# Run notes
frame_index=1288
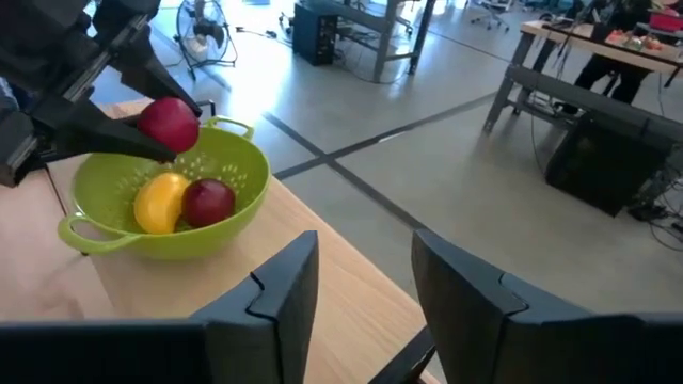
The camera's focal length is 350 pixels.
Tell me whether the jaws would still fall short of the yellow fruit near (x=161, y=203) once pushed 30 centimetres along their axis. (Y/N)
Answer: N
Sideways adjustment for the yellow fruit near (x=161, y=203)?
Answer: left 16.4 centimetres
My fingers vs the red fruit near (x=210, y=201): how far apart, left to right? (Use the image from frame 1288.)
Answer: left 12.1 centimetres
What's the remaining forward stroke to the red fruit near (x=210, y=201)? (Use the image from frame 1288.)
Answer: approximately 17.8 centimetres
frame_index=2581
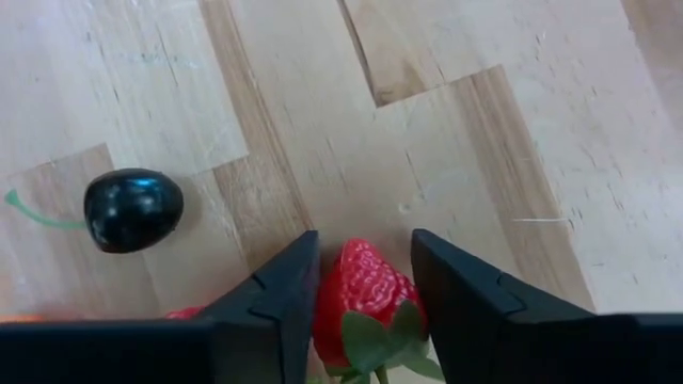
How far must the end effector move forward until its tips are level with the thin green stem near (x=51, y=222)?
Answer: approximately 0.7 centimetres
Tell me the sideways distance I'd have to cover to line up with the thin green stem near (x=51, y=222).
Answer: left 10.5 centimetres
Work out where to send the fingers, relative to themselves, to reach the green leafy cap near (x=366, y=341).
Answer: left 0.4 centimetres, then down 1.2 centimetres, then back 2.5 centimetres
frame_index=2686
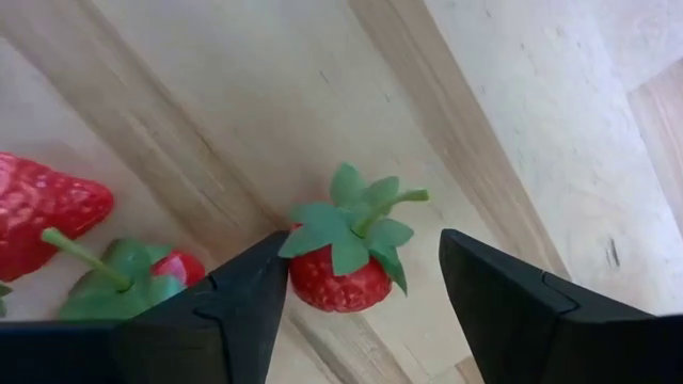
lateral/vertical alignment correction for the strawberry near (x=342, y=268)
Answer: left 1.0 centimetres, then down 0.0 centimetres
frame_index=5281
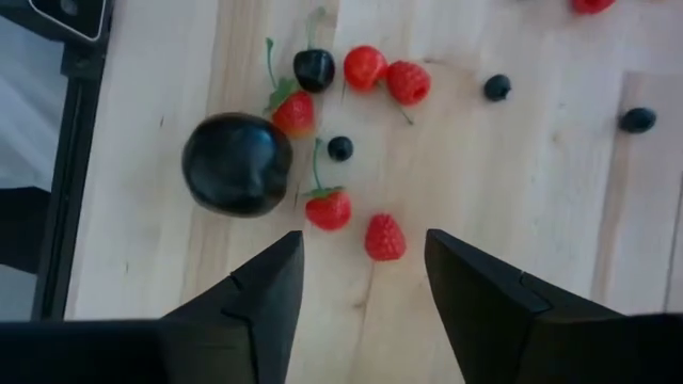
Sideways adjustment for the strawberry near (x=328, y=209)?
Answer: left 1.7 centimetres
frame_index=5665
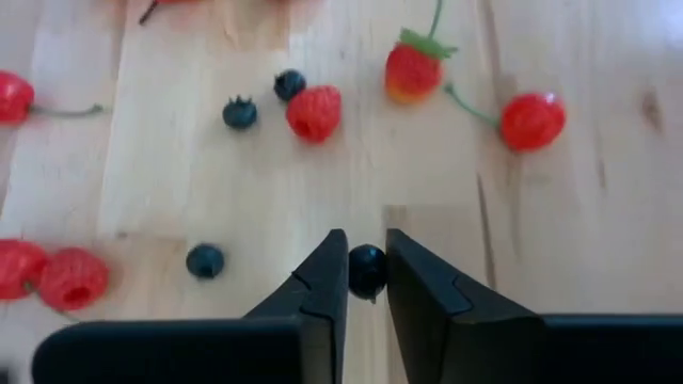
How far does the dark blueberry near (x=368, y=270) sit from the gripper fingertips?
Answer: approximately 0.9 centimetres
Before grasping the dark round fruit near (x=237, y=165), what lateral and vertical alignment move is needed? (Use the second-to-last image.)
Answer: left 6.0 centimetres, then up 0.8 centimetres
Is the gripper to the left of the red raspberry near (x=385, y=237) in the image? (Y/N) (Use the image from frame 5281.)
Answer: Y
